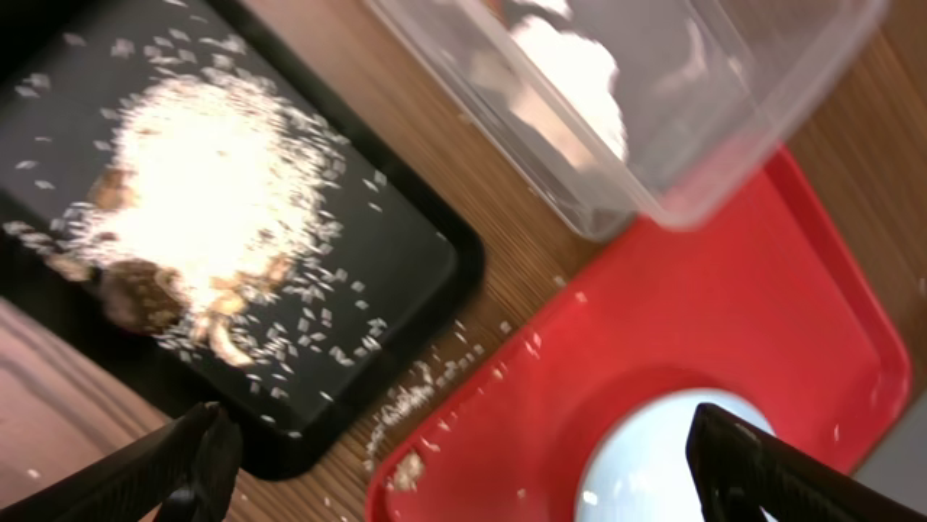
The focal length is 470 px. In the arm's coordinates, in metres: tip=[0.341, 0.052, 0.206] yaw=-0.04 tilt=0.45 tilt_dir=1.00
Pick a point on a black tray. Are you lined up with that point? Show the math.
Black tray: pixel (407, 251)
Spot straight below the gripper: (384, 289)
Gap right in the image ≈ 0.015 m
Gap up in the image ≈ 0.025 m
Image right, in the arm's axes = (cos(yaw), sin(yaw)) = (cos(-0.04), sin(-0.04)) = (0.999, -0.040)
Image up, in the arm's axes = (-sin(yaw), cos(yaw)) = (0.040, 0.999)
Move = gap right × image right + gap up × image up = 0.015 × (0.999, -0.040) + 0.025 × (0.040, 0.999) = (0.016, 0.024) m
New position = tip + move = (0.341, 0.052) + (0.016, 0.024) = (0.357, 0.076) m
Distance to move = √(0.016² + 0.024²) = 0.029 m
Lined up (within 0.02 m)? 0.029 ≥ 0.02, so no
